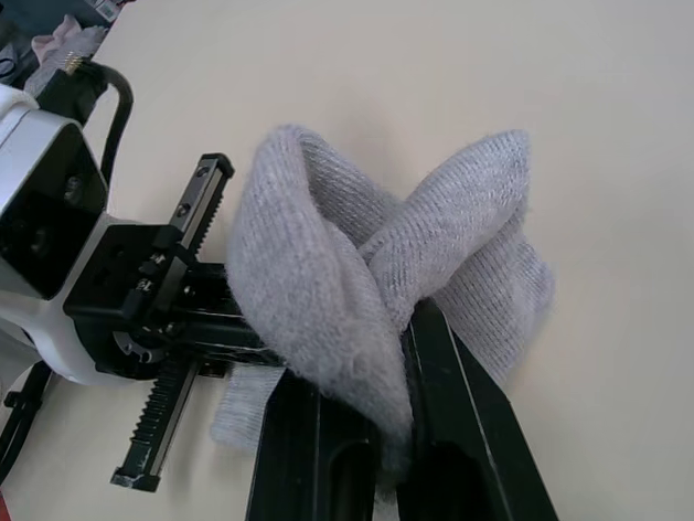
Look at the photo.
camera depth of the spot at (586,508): 100 millimeters
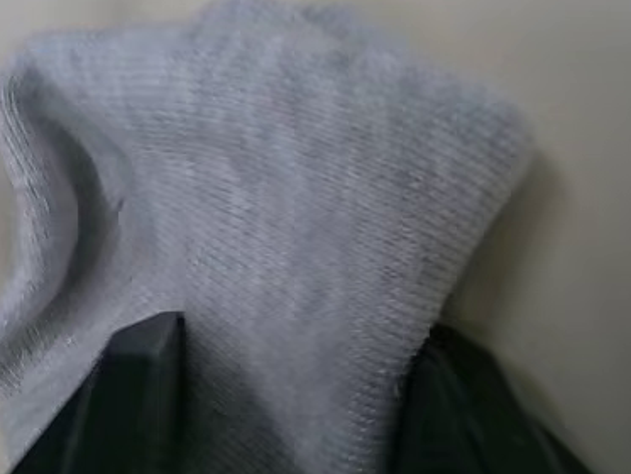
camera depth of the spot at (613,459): 73 millimeters
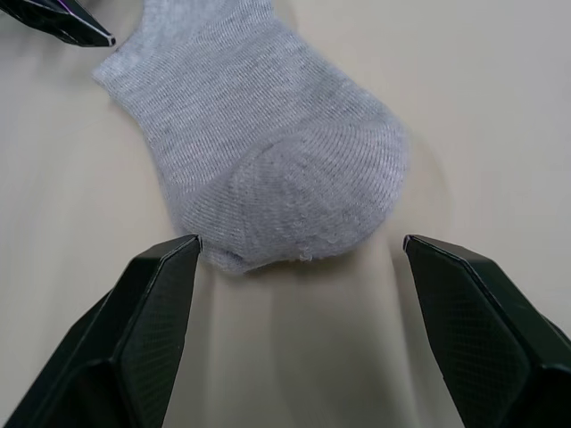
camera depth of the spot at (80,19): 159 millimeters
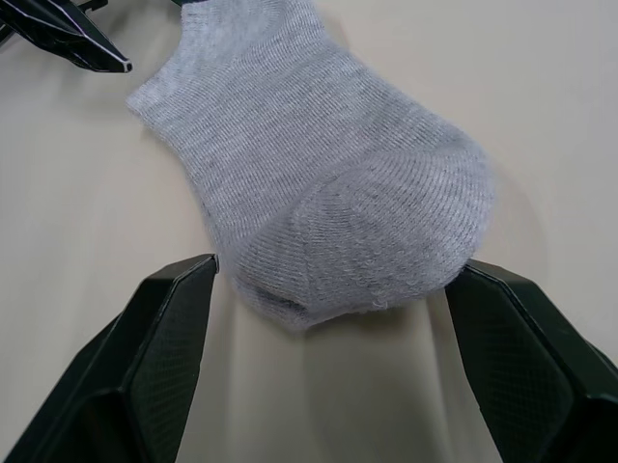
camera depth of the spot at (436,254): 76 millimeters
